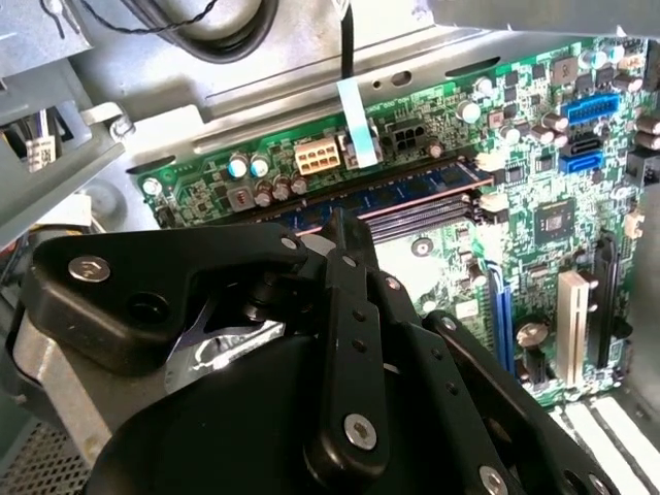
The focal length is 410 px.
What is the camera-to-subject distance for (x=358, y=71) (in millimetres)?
186

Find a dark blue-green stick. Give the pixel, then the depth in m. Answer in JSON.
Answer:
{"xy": [397, 193], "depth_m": 0.176}

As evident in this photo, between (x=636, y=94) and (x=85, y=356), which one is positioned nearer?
(x=85, y=356)

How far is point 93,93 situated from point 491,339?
0.849 ft

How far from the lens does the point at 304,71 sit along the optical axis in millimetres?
185

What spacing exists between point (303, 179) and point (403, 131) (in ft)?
0.159

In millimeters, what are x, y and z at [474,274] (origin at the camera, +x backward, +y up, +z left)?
(-225, -16, -81)

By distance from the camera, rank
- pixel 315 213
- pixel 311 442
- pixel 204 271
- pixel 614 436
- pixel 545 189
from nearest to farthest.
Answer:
pixel 311 442
pixel 204 271
pixel 315 213
pixel 545 189
pixel 614 436

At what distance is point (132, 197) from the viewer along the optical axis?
204mm

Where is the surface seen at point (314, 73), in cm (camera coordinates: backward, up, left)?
(-18.6, 7.9, 0.7)

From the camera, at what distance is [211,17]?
0.172 meters

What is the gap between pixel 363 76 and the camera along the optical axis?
0.602ft

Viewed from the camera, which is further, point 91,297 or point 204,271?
point 204,271

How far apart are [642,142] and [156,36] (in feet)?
0.753

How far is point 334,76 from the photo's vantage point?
187 mm

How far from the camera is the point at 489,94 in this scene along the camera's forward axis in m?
0.182

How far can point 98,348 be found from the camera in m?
0.064

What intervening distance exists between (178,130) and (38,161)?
0.057 m
